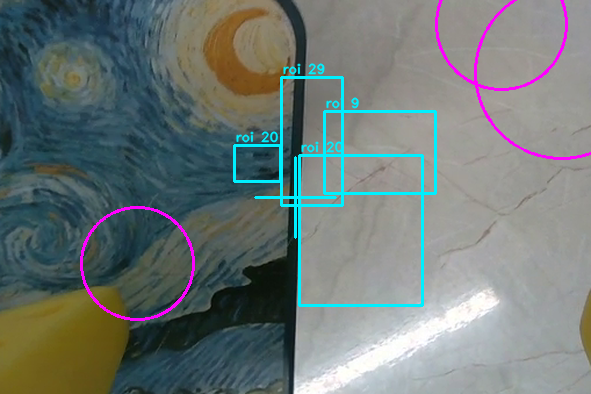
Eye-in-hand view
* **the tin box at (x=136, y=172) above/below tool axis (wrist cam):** up 2.2 cm
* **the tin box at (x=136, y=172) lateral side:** left
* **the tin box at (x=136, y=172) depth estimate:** 9.9 cm
